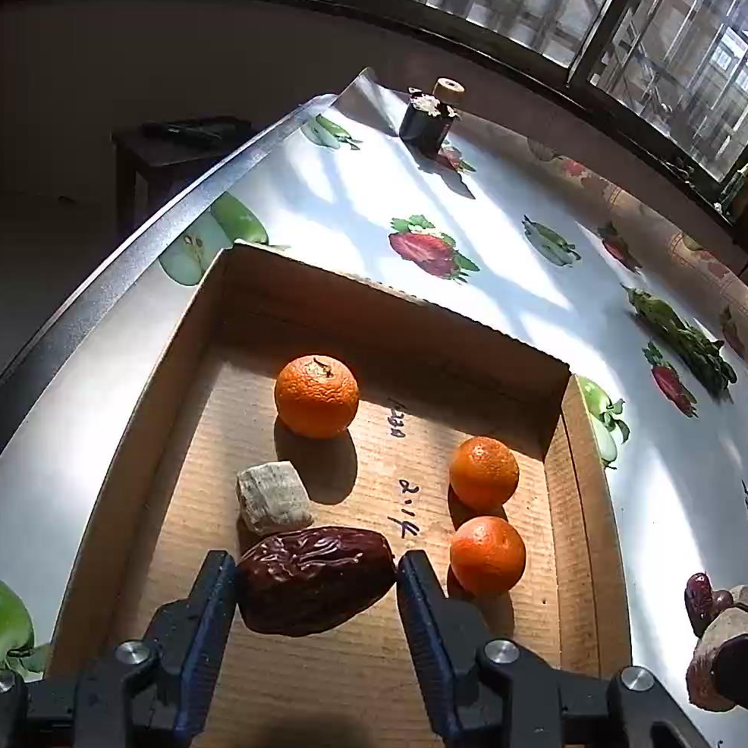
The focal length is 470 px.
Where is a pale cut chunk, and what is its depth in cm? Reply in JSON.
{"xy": [272, 495], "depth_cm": 16.2}
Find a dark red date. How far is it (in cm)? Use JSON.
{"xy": [316, 580], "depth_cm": 10.7}
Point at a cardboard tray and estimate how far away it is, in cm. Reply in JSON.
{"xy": [578, 476], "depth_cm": 21.4}
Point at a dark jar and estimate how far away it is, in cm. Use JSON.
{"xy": [428, 121], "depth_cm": 44.0}
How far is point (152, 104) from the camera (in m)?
1.050
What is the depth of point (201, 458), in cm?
18.7
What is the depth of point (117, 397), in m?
0.179
